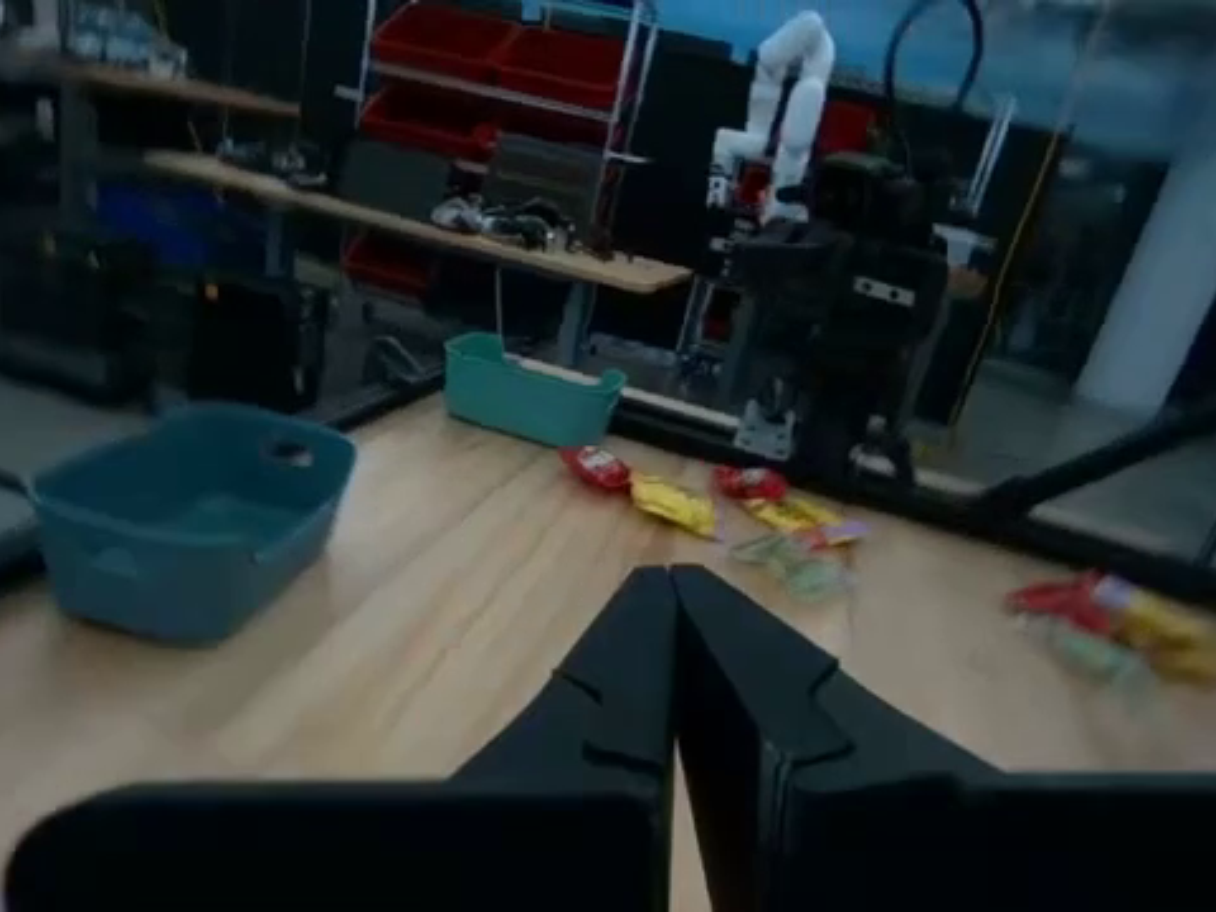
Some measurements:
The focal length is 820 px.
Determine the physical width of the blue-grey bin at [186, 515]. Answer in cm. 16.1 centimeters
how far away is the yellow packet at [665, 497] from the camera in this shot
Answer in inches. Roughly 24.7 inches.
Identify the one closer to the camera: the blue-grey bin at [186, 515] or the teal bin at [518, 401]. The blue-grey bin, by the look of it.
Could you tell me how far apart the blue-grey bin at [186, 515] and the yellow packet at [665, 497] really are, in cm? Close to 33.1 centimeters.
